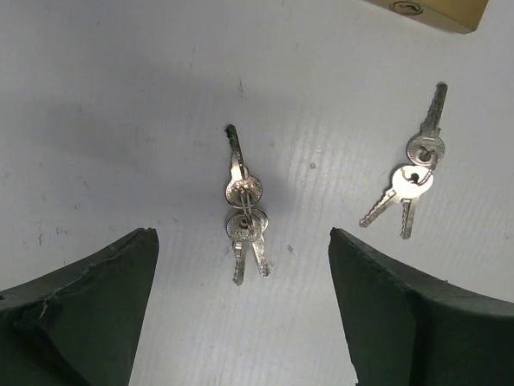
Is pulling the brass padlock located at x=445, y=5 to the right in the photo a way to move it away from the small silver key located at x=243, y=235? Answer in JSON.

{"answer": "yes"}

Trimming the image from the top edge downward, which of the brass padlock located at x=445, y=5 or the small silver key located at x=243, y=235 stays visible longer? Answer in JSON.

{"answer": "the small silver key"}

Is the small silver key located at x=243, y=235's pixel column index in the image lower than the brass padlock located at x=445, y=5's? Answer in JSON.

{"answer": "yes"}

